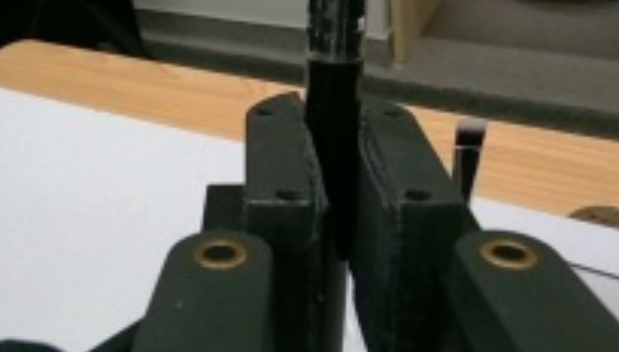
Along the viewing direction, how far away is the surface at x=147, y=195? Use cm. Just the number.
40.1
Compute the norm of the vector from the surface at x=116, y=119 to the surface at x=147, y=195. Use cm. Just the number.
9.2
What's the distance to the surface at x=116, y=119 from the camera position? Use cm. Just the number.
46.5
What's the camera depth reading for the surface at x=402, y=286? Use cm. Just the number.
8.1
